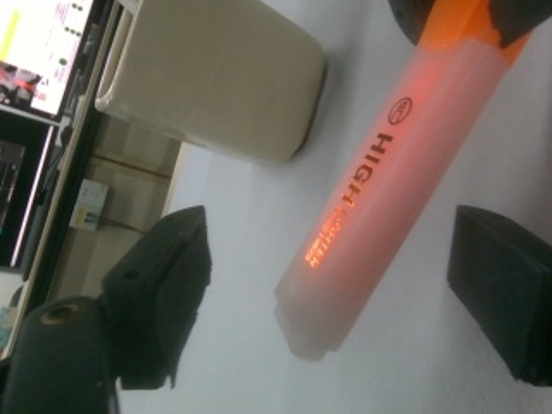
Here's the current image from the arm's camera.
Q: Point <516, 16> and point <528, 43>: which is further from the camera?
A: point <528, 43>
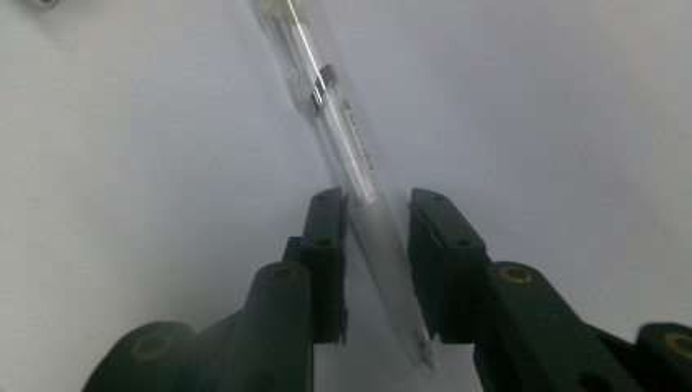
Q: Point <389, 20> and point <495, 353>: which is further from the camera?
A: point <389, 20>
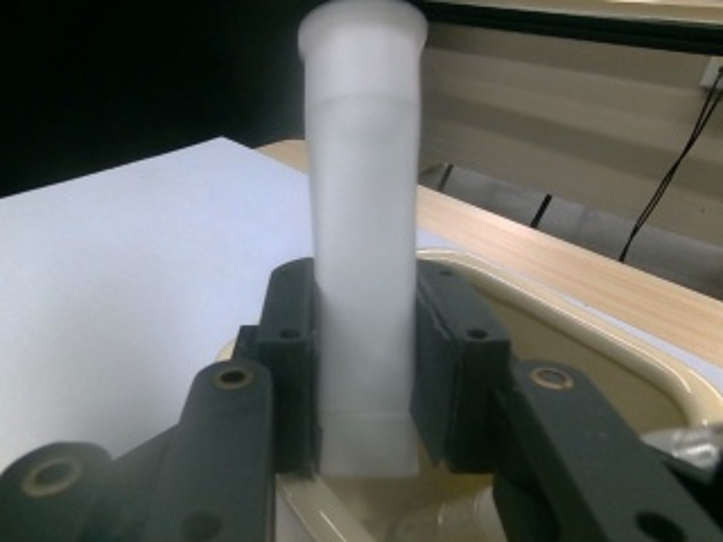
Q: Point <100, 272> and point <134, 64>: which is further from the camera?
A: point <134, 64>
